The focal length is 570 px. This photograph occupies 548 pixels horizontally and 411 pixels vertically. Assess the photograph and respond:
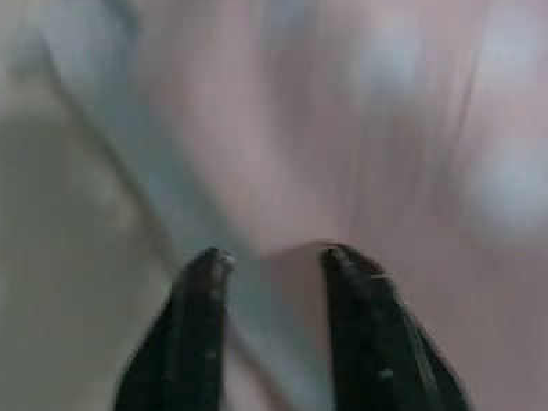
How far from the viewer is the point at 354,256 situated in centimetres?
10.3

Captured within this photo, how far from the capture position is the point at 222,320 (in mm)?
88

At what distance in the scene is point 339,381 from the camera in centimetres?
9.1

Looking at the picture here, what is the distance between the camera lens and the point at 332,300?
0.102 meters

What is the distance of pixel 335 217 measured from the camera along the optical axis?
0.110 metres

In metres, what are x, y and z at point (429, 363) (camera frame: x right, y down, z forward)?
(0.022, 0.022, 0.081)

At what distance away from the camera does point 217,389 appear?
76 millimetres

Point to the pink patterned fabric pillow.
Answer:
(446, 122)

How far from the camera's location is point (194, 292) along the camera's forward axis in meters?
0.091

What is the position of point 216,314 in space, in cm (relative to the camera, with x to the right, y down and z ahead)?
(-0.9, 1.7, 8.7)

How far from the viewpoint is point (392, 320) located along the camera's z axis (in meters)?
0.084
